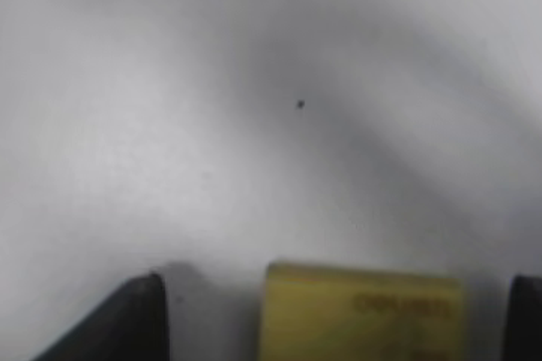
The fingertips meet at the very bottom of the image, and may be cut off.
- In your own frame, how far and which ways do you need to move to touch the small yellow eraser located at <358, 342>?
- right: 4mm, then up: 3mm, then back: 2mm
